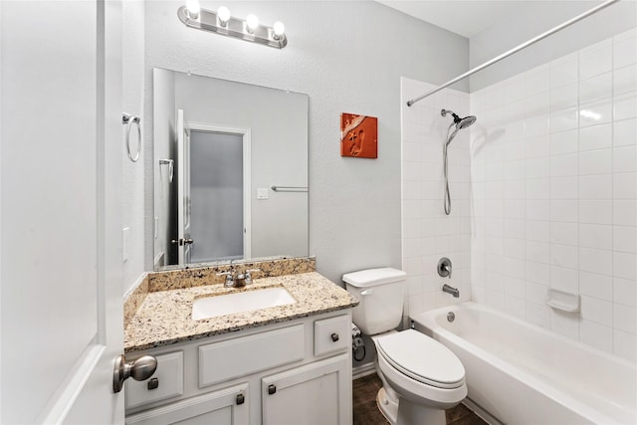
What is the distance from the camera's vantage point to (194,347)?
94 centimetres

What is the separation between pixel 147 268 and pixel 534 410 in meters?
1.94

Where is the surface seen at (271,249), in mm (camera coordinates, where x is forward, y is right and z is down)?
(1587, -280, 218)

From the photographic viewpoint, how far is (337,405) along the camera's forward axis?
121cm

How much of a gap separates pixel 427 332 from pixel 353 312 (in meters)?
0.57

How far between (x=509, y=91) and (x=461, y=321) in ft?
5.83

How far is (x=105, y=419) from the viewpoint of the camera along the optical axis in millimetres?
479

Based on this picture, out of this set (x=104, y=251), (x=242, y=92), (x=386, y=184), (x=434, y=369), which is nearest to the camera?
(x=104, y=251)

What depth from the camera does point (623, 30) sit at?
145 centimetres

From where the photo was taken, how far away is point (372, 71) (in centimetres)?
186

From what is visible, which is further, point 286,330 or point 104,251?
point 286,330

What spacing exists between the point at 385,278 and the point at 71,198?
157 cm

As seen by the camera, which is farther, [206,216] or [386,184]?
[386,184]

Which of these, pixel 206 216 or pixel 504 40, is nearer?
pixel 206 216

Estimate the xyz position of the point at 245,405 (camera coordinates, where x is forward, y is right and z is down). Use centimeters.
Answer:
(101, -28, 73)

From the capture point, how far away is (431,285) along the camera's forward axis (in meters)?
2.07

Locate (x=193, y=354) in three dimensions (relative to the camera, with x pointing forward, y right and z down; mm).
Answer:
(935, -435, 496)

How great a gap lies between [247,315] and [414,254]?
1.37 meters

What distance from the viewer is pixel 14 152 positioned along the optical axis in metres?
0.25

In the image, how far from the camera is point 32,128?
0.91ft

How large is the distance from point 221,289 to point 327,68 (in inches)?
57.6

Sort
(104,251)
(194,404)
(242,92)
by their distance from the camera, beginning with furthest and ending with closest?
(242,92) → (194,404) → (104,251)

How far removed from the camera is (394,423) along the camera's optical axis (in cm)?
150
